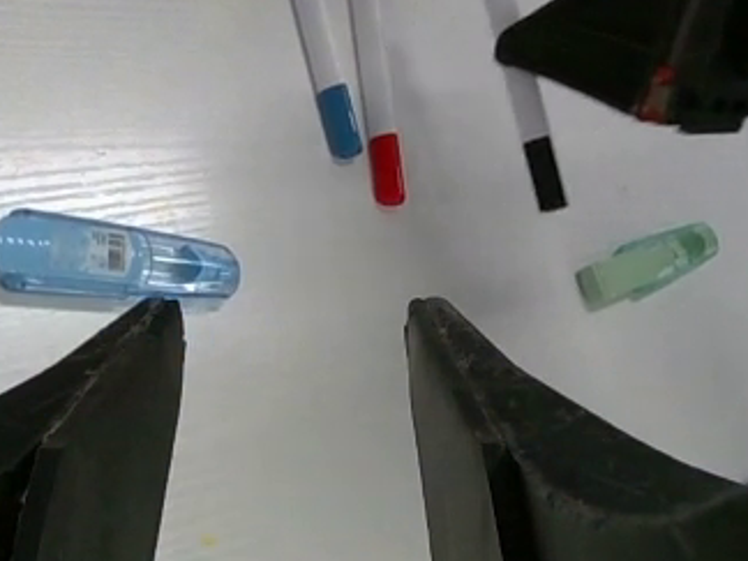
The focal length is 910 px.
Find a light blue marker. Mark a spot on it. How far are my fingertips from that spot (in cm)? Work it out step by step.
Where the fingertips would meet: pixel (291, 312), depth: about 14.9 cm
Light blue marker: pixel (35, 252), depth: about 28.7 cm
Ahead = object depth - fingertip depth = 28.7 - 14.9 = 13.8 cm
Right of the fingertips: about -8.7 cm
Down from the fingertips: about -0.4 cm
Distance = sqrt(ahead^2 + right^2 + down^2) = sqrt(13.8^2 + (-8.7)^2 + (-0.4)^2) = 16.3 cm
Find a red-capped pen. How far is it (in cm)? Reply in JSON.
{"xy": [384, 144], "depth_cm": 39.6}
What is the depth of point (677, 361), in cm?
47.0
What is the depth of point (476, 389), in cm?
9.9
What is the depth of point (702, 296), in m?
0.504
